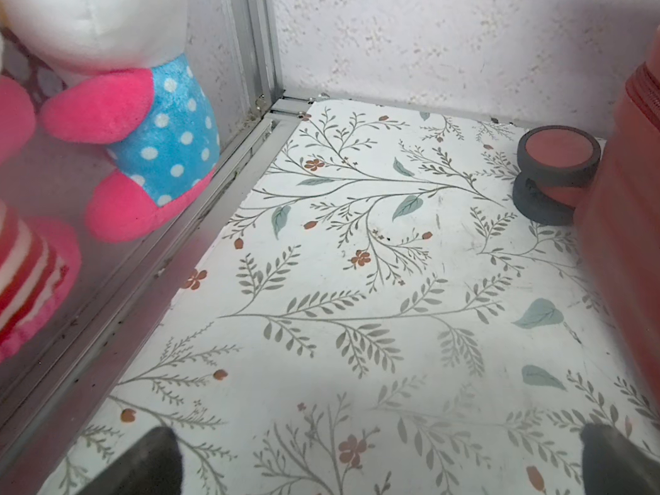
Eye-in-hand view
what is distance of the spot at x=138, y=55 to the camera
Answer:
211 millimetres.
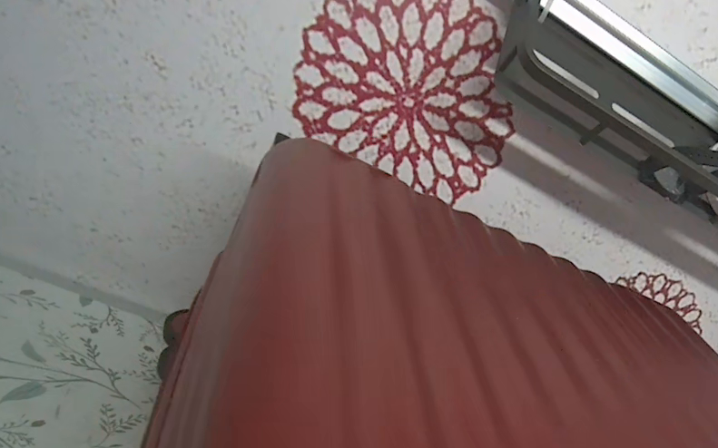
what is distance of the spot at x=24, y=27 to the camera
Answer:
583 millimetres.
